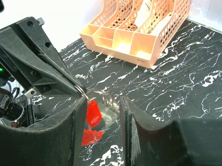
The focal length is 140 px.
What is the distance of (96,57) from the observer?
60.4 centimetres

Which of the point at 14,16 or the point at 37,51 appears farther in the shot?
the point at 14,16

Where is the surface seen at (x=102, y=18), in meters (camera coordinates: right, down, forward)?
(-0.040, -0.295, 0.646)

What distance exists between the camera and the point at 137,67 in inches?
19.68

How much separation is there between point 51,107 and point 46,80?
1.165 feet

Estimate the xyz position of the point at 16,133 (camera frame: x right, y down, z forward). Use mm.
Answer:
(-27, 15, 40)

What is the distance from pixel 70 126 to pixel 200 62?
1.544 feet

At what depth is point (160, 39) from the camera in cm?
46.1

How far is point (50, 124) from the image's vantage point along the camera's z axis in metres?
0.076

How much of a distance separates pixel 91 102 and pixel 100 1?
2.235 feet

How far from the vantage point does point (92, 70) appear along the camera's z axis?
1.856ft

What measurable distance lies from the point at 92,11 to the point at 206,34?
0.517 m

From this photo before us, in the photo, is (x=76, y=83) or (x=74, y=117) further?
(x=76, y=83)

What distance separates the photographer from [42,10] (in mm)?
618

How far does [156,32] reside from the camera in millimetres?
535

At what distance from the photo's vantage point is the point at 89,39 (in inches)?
22.92

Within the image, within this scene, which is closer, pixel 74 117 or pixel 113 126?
pixel 74 117
